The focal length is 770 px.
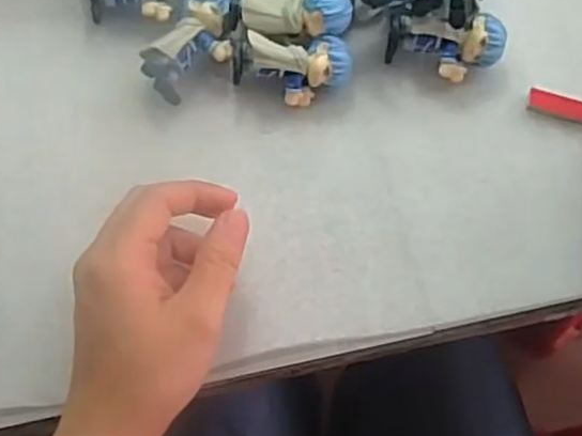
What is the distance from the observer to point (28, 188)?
0.386 meters

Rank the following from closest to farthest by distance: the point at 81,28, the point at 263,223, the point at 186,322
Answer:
the point at 186,322 < the point at 263,223 < the point at 81,28

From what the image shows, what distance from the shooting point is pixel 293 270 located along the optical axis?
379 mm

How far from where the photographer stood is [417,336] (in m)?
0.374

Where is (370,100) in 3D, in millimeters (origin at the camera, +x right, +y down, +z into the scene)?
(43, -64, 423)

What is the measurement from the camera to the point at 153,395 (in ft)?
1.020

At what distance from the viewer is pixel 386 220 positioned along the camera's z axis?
0.396 m

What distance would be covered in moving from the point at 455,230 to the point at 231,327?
126 millimetres

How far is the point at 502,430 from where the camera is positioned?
0.517 meters

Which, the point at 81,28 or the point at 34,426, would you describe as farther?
the point at 81,28

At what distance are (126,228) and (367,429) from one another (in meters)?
0.297

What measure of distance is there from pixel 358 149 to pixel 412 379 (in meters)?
0.191

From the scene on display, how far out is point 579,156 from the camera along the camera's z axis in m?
0.414

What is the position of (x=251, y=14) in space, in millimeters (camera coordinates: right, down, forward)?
(-20, -104, 400)

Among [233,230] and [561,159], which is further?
[561,159]

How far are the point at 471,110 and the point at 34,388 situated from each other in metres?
0.266

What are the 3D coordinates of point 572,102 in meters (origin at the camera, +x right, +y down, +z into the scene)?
(0.154, -0.063, 0.424)

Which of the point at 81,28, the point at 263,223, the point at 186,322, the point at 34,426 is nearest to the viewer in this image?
the point at 186,322

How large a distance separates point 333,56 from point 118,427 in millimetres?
215

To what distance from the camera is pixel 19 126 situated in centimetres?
40.2

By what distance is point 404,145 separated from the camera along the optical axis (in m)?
0.413

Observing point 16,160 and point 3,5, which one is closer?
point 16,160

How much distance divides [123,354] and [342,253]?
128 millimetres
